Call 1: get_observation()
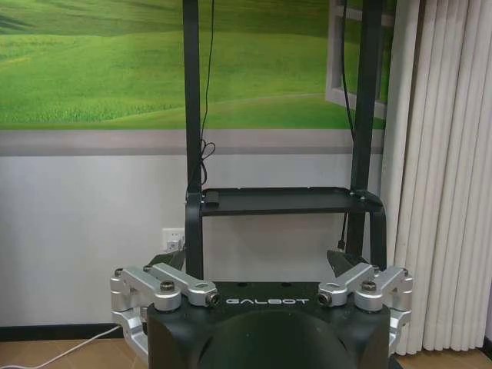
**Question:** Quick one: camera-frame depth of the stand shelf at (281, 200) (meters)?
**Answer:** 0.839m

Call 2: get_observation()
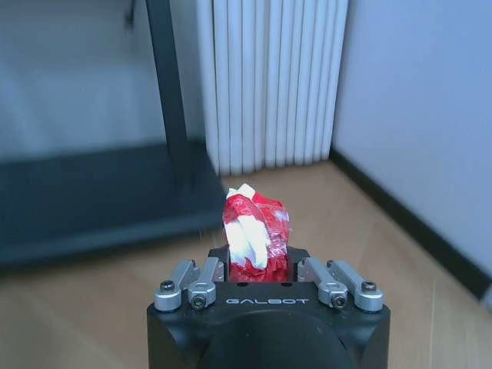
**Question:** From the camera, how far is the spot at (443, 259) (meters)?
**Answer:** 0.595m

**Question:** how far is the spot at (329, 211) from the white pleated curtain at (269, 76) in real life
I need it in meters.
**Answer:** 0.377m

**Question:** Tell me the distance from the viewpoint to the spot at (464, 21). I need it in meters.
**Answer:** 0.499m

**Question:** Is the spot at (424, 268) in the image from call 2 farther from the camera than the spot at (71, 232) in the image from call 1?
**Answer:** No

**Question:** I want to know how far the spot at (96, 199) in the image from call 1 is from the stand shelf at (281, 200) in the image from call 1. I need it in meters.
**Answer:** 0.634m

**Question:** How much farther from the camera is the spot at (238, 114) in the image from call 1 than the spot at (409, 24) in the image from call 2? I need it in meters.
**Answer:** 0.390m

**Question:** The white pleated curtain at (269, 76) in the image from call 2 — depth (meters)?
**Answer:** 0.778m

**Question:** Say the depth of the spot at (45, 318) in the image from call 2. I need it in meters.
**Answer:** 0.509m

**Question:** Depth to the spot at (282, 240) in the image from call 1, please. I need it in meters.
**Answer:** 1.090m

